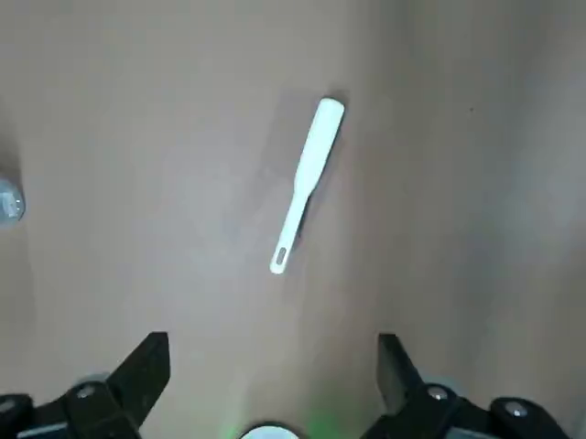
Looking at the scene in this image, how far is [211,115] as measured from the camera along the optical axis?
0.578 metres

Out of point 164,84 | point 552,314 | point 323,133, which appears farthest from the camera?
point 552,314

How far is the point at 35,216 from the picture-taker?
62.0 centimetres

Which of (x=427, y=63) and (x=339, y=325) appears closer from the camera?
(x=427, y=63)

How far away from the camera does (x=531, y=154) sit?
58.4 centimetres

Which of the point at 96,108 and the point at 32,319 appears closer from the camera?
the point at 96,108

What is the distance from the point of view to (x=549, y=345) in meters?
0.663

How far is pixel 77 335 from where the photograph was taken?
2.199ft

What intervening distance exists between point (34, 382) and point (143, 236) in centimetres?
38.6

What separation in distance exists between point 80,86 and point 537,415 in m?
0.688

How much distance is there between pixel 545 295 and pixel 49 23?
0.952 meters

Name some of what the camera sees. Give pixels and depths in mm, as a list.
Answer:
- brush (303, 182): 549 mm

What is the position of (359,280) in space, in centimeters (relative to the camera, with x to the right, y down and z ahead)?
(11.6, 10.0, 63.7)

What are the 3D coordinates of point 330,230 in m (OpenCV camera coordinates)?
(0.061, 0.009, 0.618)

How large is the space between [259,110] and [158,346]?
0.493 metres

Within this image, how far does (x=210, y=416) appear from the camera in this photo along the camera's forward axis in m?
0.707

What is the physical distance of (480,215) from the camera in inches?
23.94

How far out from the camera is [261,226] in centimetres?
61.8
